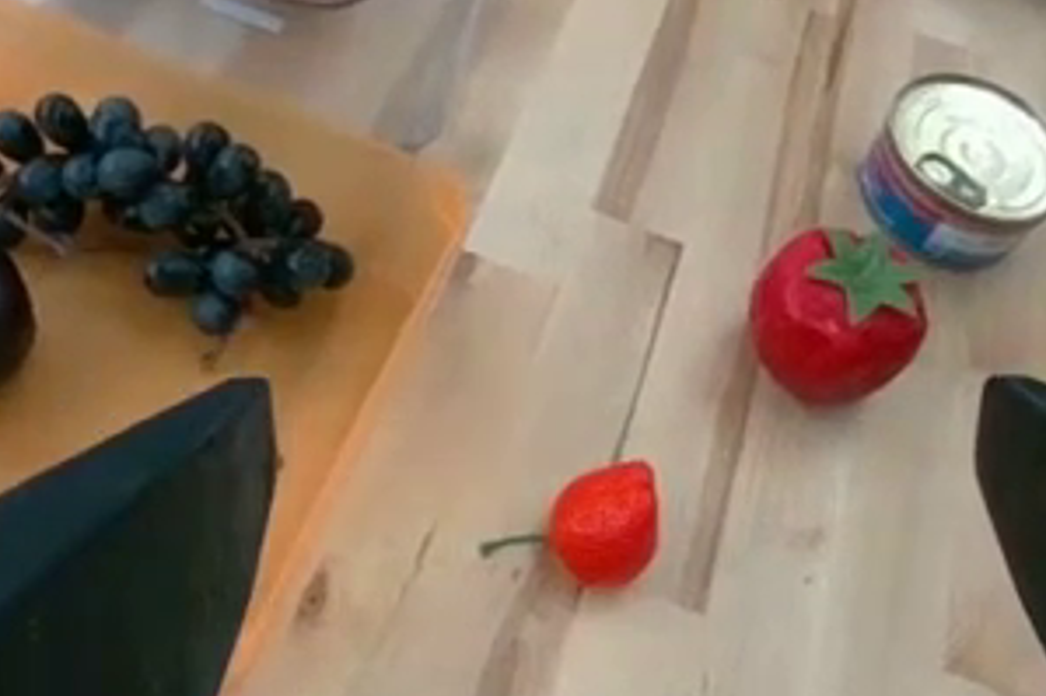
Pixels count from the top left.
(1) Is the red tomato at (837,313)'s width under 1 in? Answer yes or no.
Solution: no
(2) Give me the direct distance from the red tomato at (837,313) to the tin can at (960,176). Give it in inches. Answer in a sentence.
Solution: The straight-line distance between the red tomato at (837,313) and the tin can at (960,176) is 4.7 in.
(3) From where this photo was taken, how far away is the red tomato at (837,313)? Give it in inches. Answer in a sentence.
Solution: Measured from the camera, the red tomato at (837,313) is 16.4 in away.
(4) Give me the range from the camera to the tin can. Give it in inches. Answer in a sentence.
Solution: The camera is separated from the tin can by 19.4 in.
